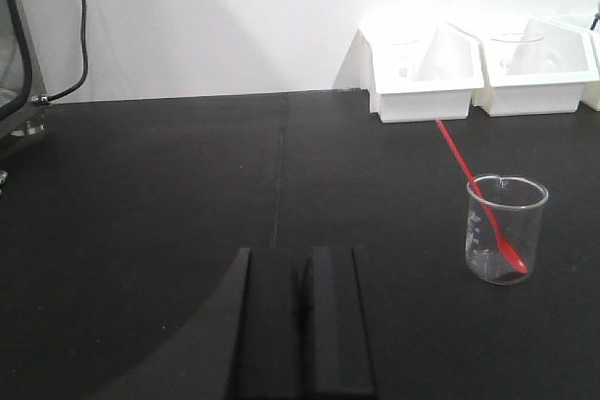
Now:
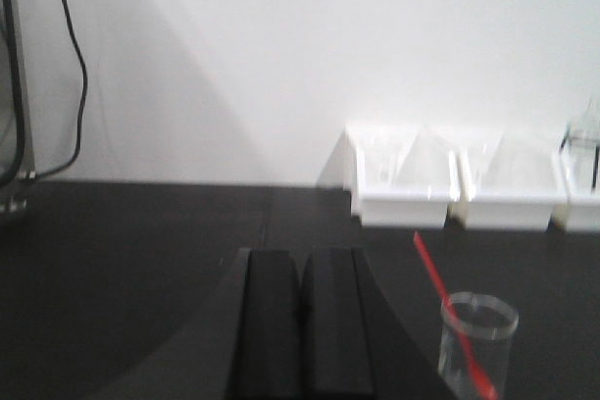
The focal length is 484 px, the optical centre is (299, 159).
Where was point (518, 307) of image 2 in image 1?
[546, 185]
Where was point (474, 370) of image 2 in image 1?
[502, 245]
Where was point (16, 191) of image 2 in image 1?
[31, 115]
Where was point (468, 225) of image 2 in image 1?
[493, 111]
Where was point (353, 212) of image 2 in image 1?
[372, 110]
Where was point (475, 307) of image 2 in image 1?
[502, 182]
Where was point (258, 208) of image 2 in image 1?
[274, 115]
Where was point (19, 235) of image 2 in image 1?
[39, 156]
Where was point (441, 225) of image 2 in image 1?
[465, 114]
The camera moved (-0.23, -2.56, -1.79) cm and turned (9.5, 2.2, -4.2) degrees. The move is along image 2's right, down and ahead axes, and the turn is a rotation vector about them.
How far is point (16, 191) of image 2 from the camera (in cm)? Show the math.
Match in image 1: (31, 115)
Lens distortion: small
Corrected for the turn = (31, 115) rotated by (-9.5, -2.2, 4.2) degrees = (9, 175)
Shift in y = 175 - 191 = -16 px
Pixels from centre = 175 - 159 = 16 px
Depth = (focal length * move down - pixels from centre * move ahead) / shift = (484 * (-2.56) - 16 * (-1.79)) / (-16) = (-1239.04 - (-28.64)) / (-16) = -1210.4 / (-16) = 75.7 cm
